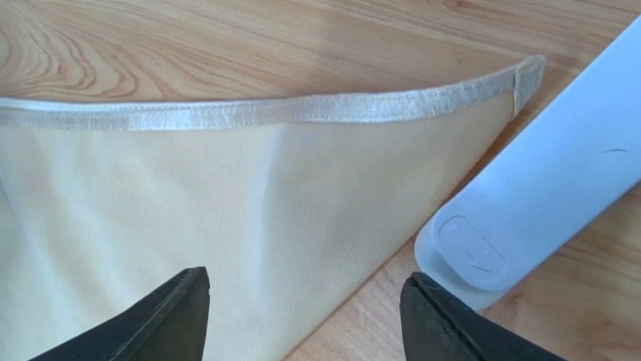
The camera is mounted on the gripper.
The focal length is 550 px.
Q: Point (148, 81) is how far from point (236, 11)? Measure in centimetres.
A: 5.5 centimetres
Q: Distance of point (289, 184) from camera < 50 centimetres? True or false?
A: true
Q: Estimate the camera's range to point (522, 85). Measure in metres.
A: 0.167 metres
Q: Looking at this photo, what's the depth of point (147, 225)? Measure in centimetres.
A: 25.0 centimetres
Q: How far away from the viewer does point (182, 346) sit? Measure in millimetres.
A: 118 millimetres
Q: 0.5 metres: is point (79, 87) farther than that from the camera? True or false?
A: false
